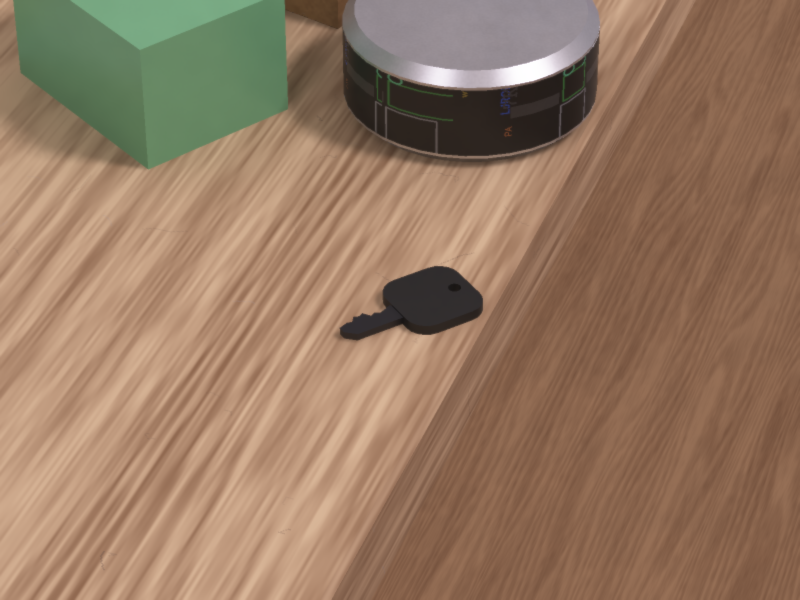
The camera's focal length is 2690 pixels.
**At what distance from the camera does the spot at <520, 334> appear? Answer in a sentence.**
The camera is 2.27 meters from the spot at <520, 334>.

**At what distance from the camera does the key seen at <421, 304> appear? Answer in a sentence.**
The camera is 0.81 meters from the key seen at <421, 304>.

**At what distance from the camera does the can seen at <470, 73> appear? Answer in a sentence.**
The camera is 0.86 meters from the can seen at <470, 73>.

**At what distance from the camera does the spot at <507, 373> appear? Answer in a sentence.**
The camera is 2.23 meters from the spot at <507, 373>.

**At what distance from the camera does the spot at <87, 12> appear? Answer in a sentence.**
The camera is 0.86 meters from the spot at <87, 12>.

